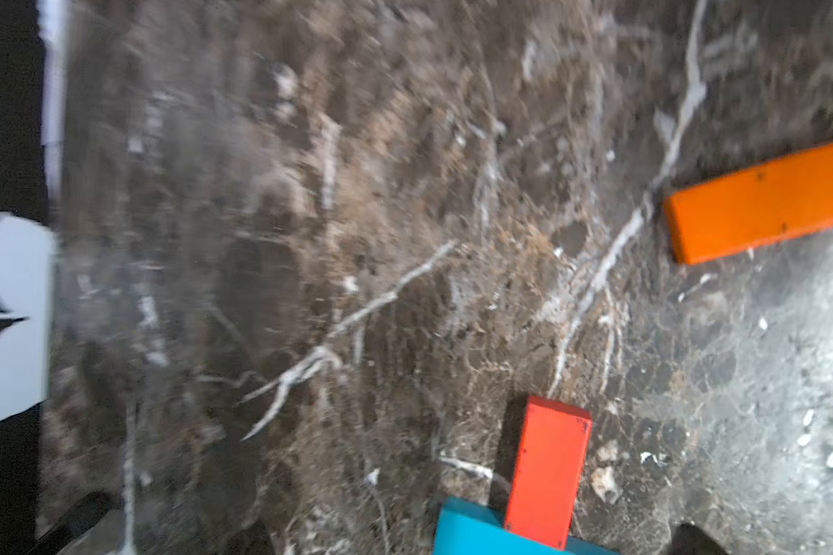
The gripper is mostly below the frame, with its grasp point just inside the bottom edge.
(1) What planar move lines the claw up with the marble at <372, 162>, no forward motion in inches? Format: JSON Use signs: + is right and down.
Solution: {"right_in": -1.8, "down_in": -2.3}
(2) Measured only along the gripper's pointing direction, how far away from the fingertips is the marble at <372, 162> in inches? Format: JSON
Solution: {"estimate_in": 6.4}
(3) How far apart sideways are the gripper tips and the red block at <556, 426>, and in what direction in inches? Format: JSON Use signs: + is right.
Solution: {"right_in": 1.7}
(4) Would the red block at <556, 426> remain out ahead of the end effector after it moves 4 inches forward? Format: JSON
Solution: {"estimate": false}
